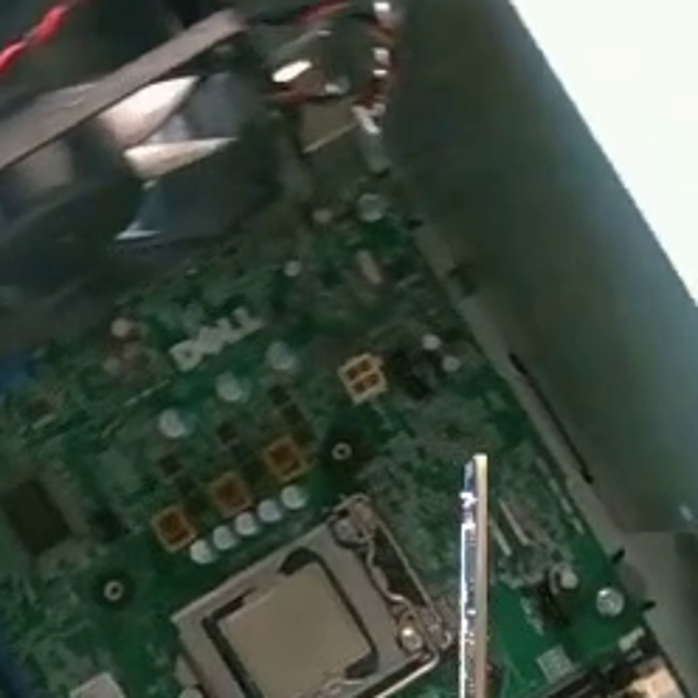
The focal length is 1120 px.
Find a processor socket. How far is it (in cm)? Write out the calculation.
Position in the image: (325, 626)
Edges: (203, 693), (410, 573)
Span in the image = sqrt((410 - 203)**2 + (693 - 573)**2) = 239 px
Actual span ~ 6.7 cm
Distance = focal length * actual span / span in the image = 1120 * 6.7 / 239 = 31.4 cm
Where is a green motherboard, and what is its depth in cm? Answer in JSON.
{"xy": [136, 578], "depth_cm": 31.5}
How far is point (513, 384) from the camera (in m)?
0.326
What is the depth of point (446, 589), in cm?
31.8
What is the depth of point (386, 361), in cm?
31.9
